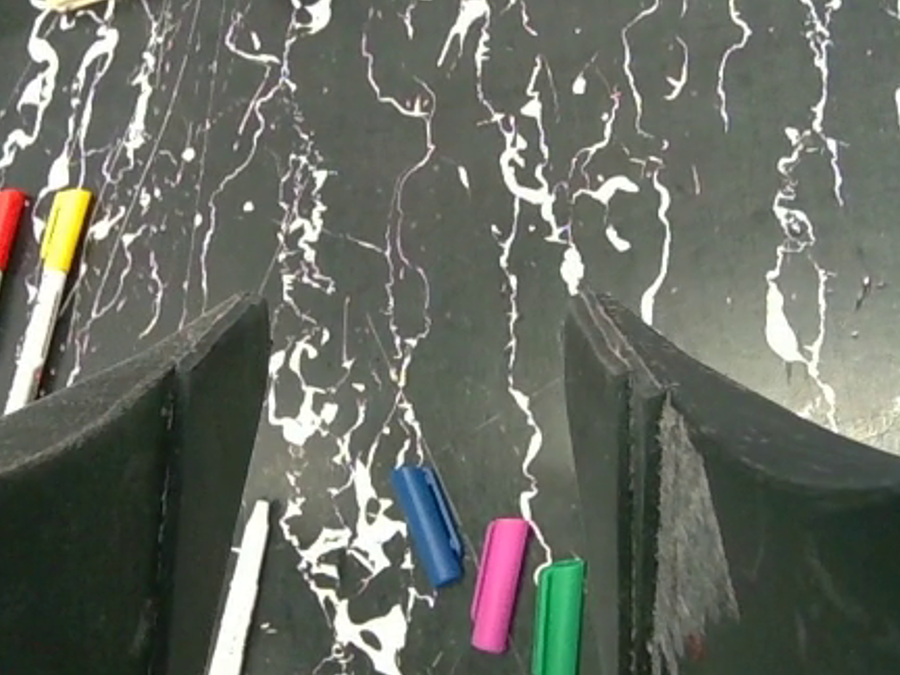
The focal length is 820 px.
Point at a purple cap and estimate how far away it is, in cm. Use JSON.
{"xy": [507, 536], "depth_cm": 27.1}
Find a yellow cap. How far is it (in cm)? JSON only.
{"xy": [71, 203], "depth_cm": 39.3}
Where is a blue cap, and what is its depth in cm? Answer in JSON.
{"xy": [438, 542], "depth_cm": 27.9}
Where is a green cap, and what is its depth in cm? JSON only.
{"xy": [557, 626], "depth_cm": 25.7}
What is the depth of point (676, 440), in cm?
8.2
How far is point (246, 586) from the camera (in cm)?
30.0
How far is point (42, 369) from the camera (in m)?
0.371
